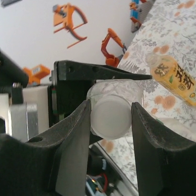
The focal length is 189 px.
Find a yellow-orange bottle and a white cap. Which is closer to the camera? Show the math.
Yellow-orange bottle: pixel (177, 80), depth ≈ 41.0 cm
White cap: pixel (109, 125), depth ≈ 14.1 cm
Depths: 14.1 < 41.0
Answer: white cap
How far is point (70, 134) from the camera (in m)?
0.081
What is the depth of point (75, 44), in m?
0.829
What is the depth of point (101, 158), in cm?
63.3
